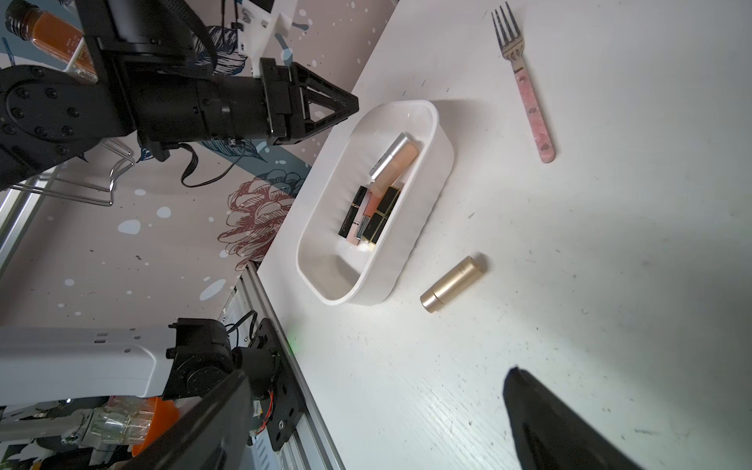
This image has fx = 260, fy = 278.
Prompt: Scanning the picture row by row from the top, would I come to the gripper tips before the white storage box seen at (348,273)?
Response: No.

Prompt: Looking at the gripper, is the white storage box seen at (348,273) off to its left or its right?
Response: Looks like left.

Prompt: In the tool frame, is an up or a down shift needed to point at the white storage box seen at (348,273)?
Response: Shift down.

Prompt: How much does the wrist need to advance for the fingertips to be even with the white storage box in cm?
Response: Around 25.5 centimeters forward.

